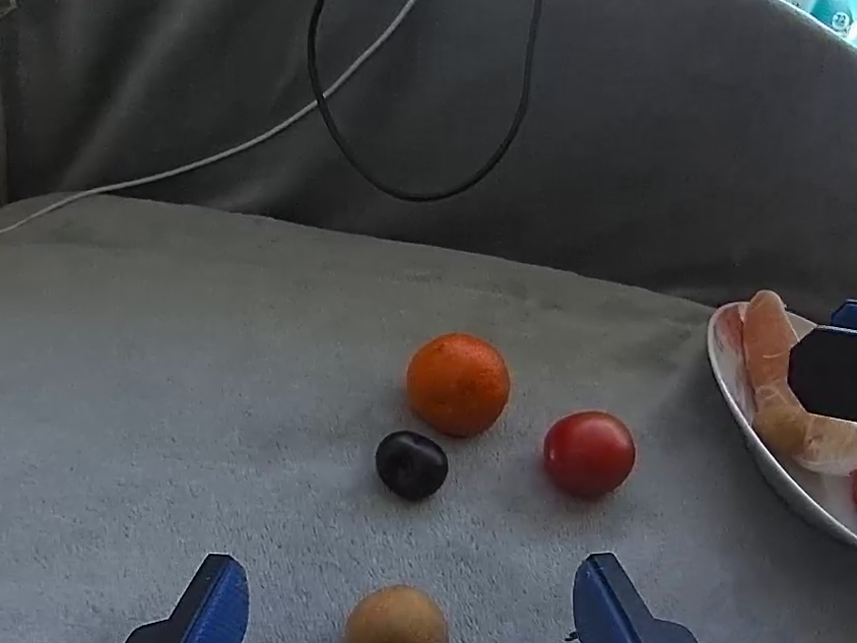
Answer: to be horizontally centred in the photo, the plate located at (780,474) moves left.
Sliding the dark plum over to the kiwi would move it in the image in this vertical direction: down.
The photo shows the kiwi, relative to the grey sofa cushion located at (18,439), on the right.
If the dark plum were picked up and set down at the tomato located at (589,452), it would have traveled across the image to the right.
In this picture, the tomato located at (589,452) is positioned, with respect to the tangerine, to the right.
